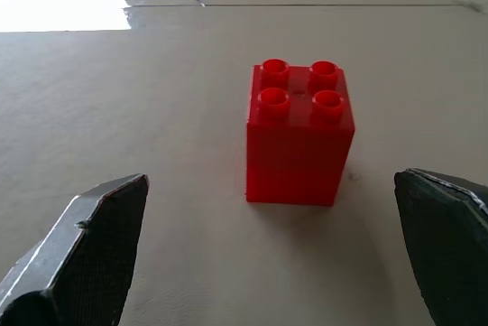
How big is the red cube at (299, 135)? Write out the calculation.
Real span ~ 4.5 cm
Endpoints: (297, 203), (303, 67)
Apparent span = sqrt((303 - 297)**2 + (203 - 67)**2) = 136 px
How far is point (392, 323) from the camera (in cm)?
9.1
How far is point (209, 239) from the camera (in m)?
0.111
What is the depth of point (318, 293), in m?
0.099
